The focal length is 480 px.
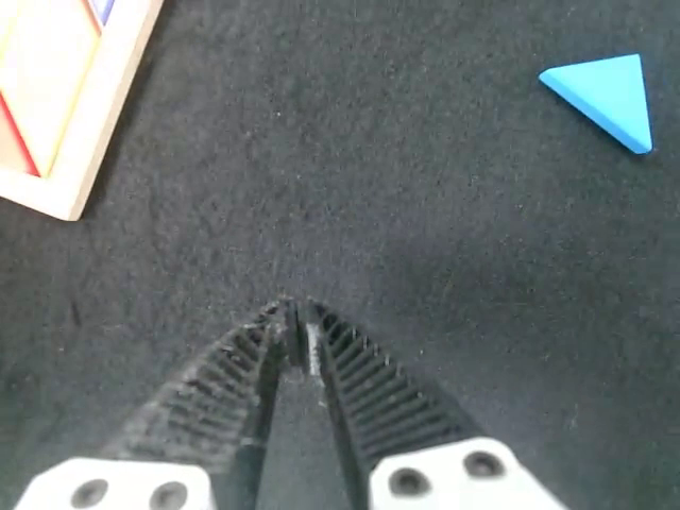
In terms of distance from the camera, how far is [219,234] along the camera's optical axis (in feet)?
0.575

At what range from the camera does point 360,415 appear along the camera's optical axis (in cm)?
9.0

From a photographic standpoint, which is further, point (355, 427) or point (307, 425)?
point (307, 425)

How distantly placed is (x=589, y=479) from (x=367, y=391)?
147 millimetres

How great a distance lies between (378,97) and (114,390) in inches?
5.66

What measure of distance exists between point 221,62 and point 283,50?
22 millimetres

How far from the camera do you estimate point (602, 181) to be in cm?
18.7

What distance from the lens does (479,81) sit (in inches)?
7.04

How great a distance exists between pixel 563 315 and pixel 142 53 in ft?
0.597

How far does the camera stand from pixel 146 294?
0.175 m

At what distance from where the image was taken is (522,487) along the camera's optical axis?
73mm

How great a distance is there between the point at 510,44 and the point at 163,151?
0.133 m

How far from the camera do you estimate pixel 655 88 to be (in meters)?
0.186

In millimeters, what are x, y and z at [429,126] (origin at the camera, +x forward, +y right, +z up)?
(179, 35, 45)

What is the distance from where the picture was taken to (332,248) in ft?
0.585

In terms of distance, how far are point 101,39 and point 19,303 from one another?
0.097 m

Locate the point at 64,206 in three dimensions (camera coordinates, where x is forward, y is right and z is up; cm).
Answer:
(16.7, -9.3, 1.4)

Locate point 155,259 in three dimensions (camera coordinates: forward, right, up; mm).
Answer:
(174, -64, -4)

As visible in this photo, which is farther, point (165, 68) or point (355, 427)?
point (165, 68)

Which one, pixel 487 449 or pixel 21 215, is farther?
pixel 21 215

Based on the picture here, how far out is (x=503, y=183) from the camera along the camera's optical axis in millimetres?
181
